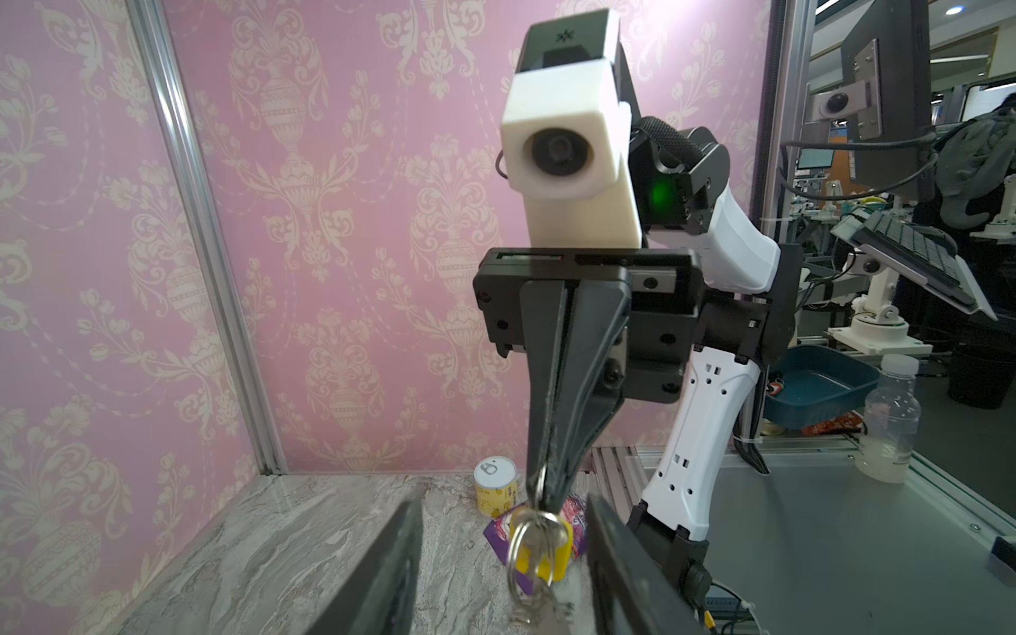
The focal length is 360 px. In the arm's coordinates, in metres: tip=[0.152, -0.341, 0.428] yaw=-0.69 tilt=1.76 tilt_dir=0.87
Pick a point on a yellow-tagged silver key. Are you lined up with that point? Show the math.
Yellow-tagged silver key: at (541, 552)
Where the gripper would land if lowered vertically: below the picture
Error right in the picture ≈ 0.011 m
Error up in the picture ≈ 0.020 m
Picture right, in the arm's axes = (cos(yaw), sin(yaw)) = (cos(-0.69), sin(-0.69)) = (0.771, -0.637)
Picture up, in the arm's axes = (-sin(yaw), cos(yaw)) = (0.637, 0.771)
Move = error right × picture right + error up × picture up = 0.011 × (0.771, -0.637) + 0.020 × (0.637, 0.771) = (0.021, 0.008) m
New position = tip + move = (0.152, -0.341) + (0.021, 0.008) = (0.173, -0.333) m
Distance to move = √(0.021² + 0.008²) = 0.022 m
Lined up (within 0.02 m)? 0.022 ≥ 0.02, so no
